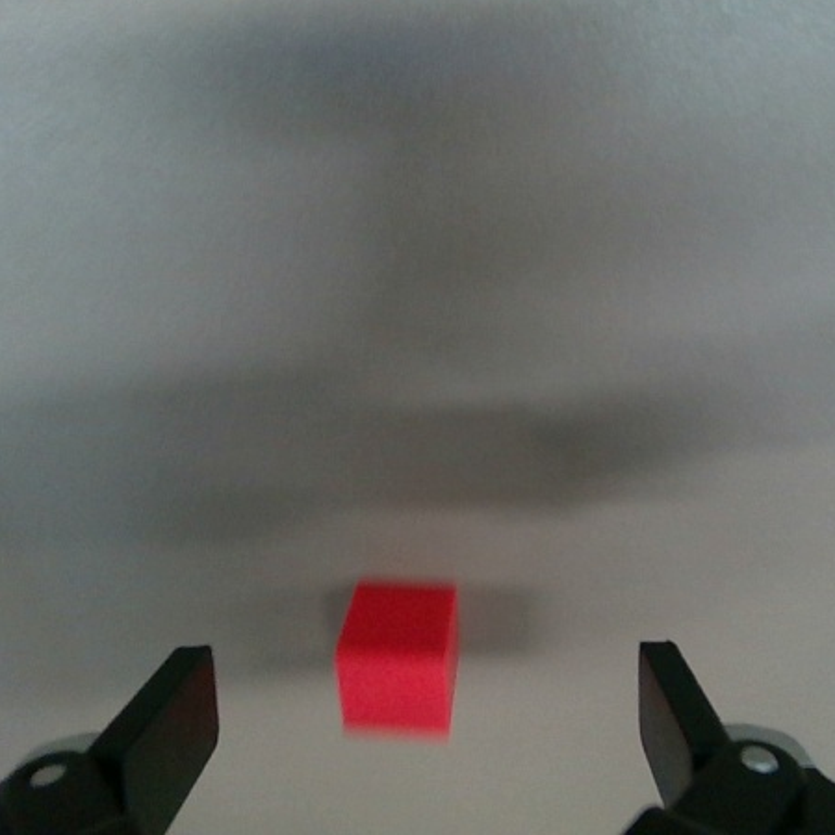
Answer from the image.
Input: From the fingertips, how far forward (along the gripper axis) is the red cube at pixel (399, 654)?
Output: approx. 34 millimeters
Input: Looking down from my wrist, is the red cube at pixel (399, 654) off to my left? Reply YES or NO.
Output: YES
